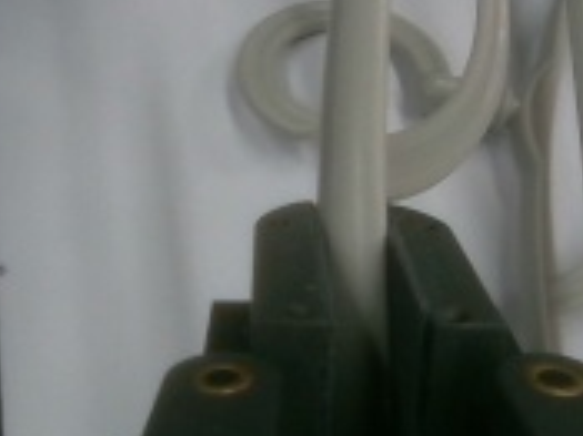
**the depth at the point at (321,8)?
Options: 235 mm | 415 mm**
235 mm

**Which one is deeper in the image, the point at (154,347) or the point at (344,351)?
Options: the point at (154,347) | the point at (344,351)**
the point at (154,347)

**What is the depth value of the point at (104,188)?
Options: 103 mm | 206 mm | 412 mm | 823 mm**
206 mm

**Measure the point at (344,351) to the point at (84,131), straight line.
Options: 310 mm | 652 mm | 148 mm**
148 mm

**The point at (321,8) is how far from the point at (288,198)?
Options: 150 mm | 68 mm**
68 mm

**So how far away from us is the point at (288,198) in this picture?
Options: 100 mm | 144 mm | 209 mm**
209 mm

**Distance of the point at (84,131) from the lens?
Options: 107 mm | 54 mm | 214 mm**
214 mm

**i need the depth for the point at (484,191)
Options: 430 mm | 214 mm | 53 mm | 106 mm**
214 mm

